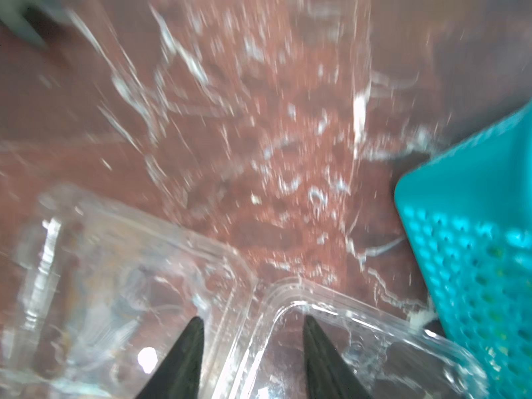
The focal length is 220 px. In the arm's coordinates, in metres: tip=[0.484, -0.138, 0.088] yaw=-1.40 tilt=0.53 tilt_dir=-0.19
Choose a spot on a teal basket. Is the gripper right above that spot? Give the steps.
Teal basket: at (483, 204)
Where the gripper would land: (232, 276)
Gap right in the picture ≈ 0.107 m
Gap up in the picture ≈ 0.048 m
Picture right, in the arm's axes = (cos(yaw), sin(yaw)) = (cos(-1.40), sin(-1.40)) = (0.170, -0.985)
Picture up, in the arm's axes = (-sin(yaw), cos(yaw)) = (0.985, 0.170)
Move = gap right * picture right + gap up * picture up = 0.107 * (0.170, -0.985) + 0.048 * (0.985, 0.170) = (0.065, -0.097) m
Goal = tip + move = (0.484, -0.138) + (0.065, -0.097) = (0.549, -0.235) m
Distance to move = sqrt(0.065^2 + (-0.097)^2) = 0.117 m
Lined up (within 0.02 m)? 0.117 >= 0.02, so no
